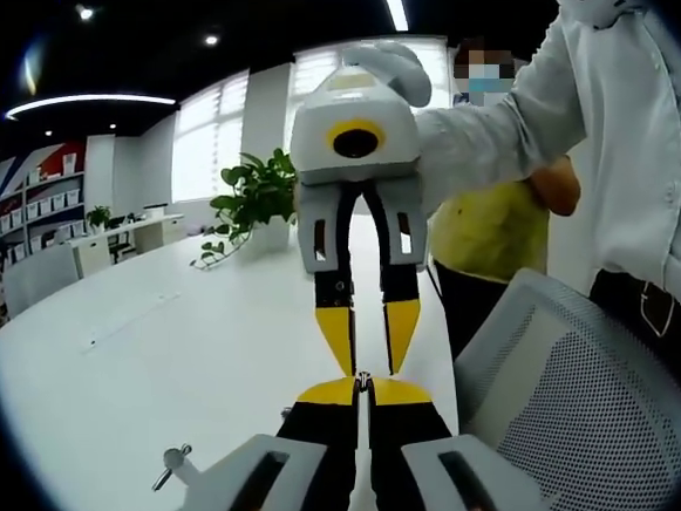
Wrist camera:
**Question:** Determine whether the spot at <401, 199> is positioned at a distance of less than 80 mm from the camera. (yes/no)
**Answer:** no

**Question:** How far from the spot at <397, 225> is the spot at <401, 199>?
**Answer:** 18 mm

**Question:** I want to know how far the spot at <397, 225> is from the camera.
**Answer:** 152 mm

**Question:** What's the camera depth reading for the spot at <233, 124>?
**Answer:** 2699 mm

